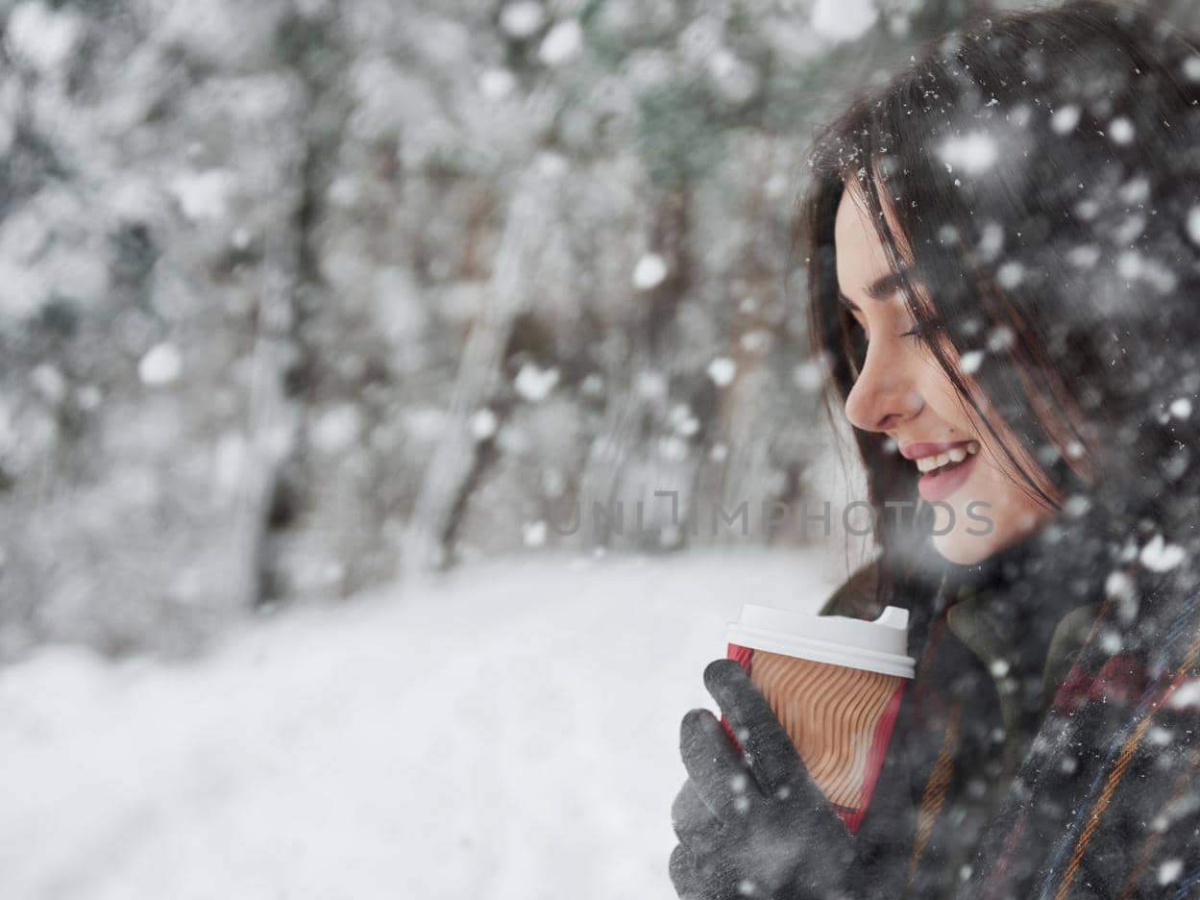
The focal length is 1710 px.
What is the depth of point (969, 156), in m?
0.715
